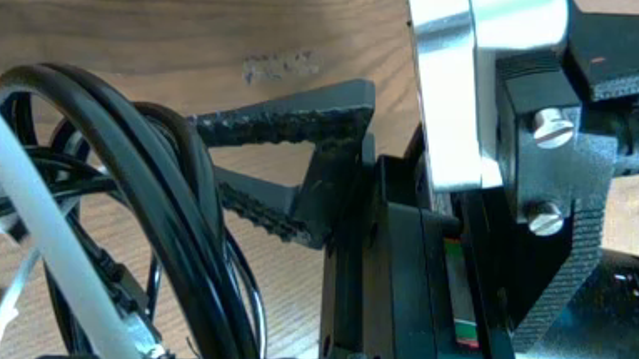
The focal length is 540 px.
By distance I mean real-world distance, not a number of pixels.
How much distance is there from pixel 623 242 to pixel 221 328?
0.76 m

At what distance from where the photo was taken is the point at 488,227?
0.14 metres

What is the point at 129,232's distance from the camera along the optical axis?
0.887 ft

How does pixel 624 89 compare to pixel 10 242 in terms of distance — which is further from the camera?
pixel 10 242

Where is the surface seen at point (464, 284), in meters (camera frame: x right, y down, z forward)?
(0.033, 0.025, 0.130)

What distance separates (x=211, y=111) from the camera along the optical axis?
1.038 ft

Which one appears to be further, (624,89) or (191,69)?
(191,69)

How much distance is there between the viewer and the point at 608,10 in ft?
2.35

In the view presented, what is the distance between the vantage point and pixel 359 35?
1.494 feet

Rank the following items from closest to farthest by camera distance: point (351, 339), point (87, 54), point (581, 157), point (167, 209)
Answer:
point (167, 209) → point (581, 157) → point (351, 339) → point (87, 54)

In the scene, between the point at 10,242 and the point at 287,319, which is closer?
the point at 10,242

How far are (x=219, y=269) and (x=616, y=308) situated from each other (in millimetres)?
114

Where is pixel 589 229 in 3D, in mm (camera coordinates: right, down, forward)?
(49, 9, 106)

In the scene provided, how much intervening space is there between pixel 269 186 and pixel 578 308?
0.10 m

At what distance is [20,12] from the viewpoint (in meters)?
0.22

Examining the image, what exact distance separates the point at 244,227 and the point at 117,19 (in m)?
0.15

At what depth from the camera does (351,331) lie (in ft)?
0.50

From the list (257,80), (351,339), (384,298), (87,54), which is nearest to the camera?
(384,298)

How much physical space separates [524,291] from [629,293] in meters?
0.04

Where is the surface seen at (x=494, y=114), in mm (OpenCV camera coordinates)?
(29, -11, 96)

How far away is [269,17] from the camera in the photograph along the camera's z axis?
36.0 cm

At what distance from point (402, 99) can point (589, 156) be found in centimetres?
43.7

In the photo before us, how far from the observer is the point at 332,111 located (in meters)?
0.17
